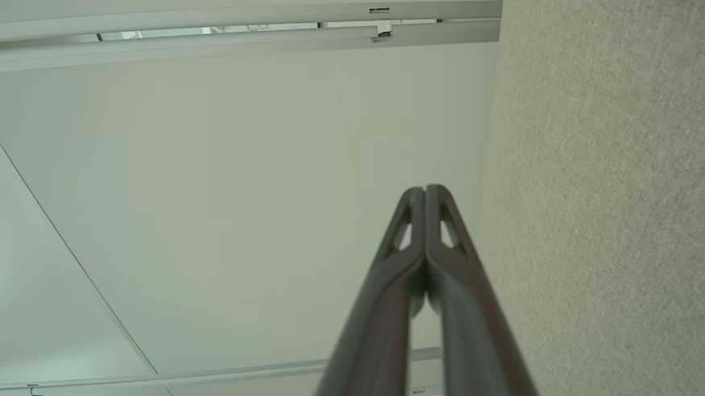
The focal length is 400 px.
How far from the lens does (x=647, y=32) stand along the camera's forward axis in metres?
0.157

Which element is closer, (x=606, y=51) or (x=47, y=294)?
(x=606, y=51)

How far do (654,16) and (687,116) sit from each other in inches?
1.91

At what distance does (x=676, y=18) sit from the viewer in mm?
140

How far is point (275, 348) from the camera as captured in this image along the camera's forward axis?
1.183 metres

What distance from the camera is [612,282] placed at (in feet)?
0.669

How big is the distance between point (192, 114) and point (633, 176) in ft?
2.465

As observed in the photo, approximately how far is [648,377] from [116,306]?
3.749 ft

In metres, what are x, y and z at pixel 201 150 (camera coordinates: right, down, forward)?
(-0.293, -0.093, 0.815)

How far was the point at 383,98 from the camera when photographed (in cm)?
76.3

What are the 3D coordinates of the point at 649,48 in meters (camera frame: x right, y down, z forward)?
(0.133, -0.067, 0.157)

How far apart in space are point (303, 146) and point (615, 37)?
0.680 metres

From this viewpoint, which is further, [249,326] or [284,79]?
[249,326]

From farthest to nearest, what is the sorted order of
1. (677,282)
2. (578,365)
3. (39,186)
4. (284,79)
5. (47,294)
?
(47,294)
(39,186)
(284,79)
(578,365)
(677,282)

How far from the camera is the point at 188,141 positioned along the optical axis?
0.804 metres

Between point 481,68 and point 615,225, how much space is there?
59.6 centimetres

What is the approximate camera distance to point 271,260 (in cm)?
98.4

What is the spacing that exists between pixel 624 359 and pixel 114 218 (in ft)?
3.123

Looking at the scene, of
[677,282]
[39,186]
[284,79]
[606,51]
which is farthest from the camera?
[39,186]

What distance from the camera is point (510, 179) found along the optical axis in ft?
1.166

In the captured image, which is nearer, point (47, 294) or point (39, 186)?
point (39, 186)

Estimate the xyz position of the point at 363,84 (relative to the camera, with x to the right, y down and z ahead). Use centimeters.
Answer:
(1.9, -21.6, 74.7)

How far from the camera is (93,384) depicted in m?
1.242
